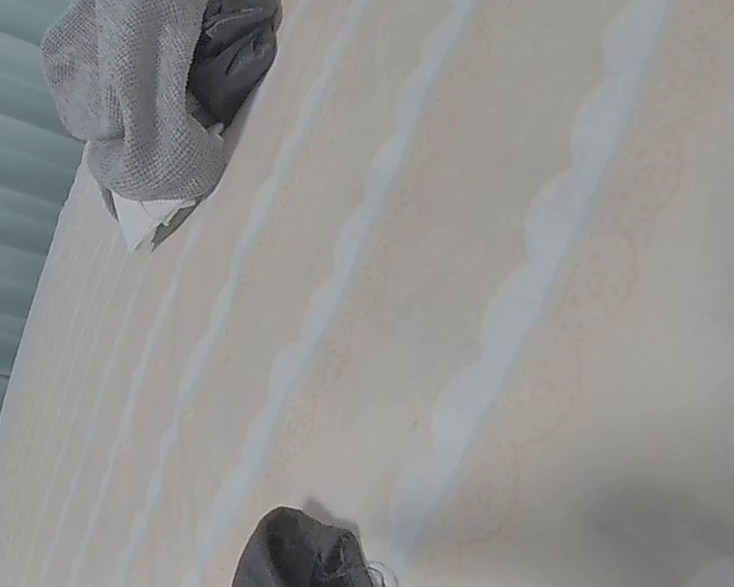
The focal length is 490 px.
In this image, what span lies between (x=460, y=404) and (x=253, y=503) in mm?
97

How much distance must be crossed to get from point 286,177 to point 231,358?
0.298 ft

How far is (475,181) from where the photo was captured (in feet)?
0.51

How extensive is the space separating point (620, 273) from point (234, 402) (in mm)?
159

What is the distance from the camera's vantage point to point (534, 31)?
0.512ft

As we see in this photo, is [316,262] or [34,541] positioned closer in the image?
[316,262]

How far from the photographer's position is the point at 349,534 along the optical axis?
13.9cm

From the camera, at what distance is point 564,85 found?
0.14m

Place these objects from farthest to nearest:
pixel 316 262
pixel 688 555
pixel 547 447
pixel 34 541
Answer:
pixel 34 541 > pixel 316 262 > pixel 547 447 > pixel 688 555

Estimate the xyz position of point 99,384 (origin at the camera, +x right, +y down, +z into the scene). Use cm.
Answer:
(-22.6, 7.1, 37.4)

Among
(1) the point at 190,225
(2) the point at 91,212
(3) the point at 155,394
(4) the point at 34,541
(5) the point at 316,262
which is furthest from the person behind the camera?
(2) the point at 91,212

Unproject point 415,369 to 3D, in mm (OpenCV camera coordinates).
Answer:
(15, 22, 146)

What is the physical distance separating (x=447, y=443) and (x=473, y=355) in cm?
2.4

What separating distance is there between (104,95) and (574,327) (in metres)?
0.29

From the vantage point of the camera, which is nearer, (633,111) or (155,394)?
(633,111)

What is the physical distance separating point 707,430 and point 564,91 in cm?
9.8

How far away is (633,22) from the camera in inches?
5.13

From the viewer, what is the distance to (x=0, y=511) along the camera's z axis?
69.8 cm

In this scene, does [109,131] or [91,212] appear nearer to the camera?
[109,131]

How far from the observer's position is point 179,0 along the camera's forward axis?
0.28m

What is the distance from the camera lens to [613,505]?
95mm

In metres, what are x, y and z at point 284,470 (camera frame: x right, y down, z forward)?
(-0.029, 0.064, 0.170)

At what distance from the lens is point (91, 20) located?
0.984ft
